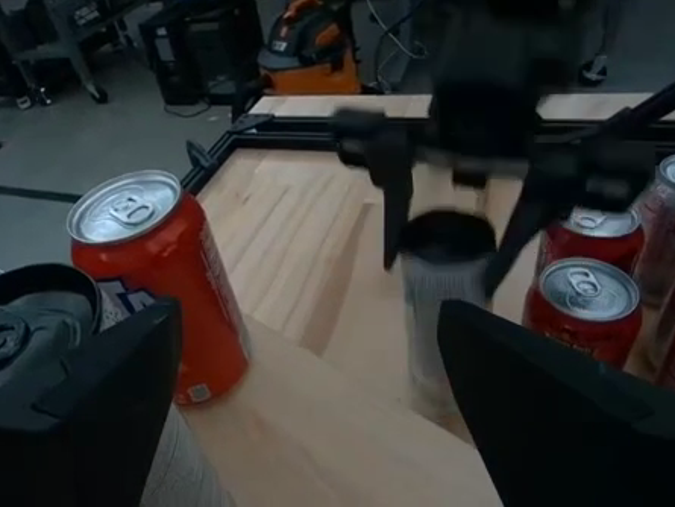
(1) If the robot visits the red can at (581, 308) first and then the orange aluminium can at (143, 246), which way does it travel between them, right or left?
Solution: left
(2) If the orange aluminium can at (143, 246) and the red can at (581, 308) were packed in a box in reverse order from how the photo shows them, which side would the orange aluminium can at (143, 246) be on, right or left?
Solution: right
